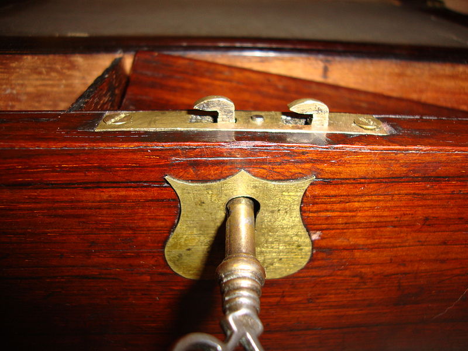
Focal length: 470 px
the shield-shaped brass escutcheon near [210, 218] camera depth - 4.0 in.
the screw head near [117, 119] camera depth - 3.9 in.
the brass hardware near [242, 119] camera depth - 4.0 in.
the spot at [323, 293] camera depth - 4.8 in.
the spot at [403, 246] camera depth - 4.4 in.
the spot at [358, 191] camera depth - 4.0 in.
